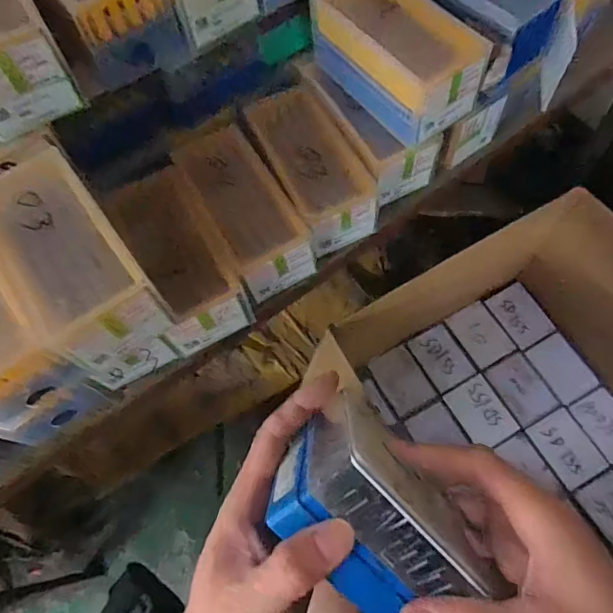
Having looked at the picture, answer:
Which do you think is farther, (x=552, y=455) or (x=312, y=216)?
(x=552, y=455)

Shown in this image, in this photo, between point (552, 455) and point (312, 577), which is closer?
point (312, 577)

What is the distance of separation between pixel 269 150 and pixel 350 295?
350 mm

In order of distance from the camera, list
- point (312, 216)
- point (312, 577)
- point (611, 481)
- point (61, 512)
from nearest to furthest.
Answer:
1. point (312, 577)
2. point (312, 216)
3. point (61, 512)
4. point (611, 481)

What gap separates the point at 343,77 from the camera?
14.16 inches

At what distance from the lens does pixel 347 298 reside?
683mm

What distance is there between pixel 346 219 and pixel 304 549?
8.66 inches

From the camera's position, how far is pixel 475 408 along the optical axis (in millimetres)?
755

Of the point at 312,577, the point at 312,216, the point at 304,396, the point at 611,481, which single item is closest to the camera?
the point at 312,577

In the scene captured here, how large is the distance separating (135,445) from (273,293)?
0.383m

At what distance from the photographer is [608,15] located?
444mm

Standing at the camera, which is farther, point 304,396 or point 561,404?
point 561,404

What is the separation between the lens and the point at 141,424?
0.611m

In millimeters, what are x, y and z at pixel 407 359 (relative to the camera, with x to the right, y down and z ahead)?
(173, 91, 814)

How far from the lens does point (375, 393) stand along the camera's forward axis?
30.67 inches

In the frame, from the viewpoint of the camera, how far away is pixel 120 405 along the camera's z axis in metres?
0.342

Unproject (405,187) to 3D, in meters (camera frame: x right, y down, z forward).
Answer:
(0.078, -0.094, 0.376)

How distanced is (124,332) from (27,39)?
16.5 cm

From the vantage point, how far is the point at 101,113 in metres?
0.322

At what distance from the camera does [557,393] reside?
0.760m

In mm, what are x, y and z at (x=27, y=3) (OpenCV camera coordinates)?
(-153, -166, 261)

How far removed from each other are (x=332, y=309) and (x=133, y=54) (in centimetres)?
44.0

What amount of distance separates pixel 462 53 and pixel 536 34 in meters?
0.082
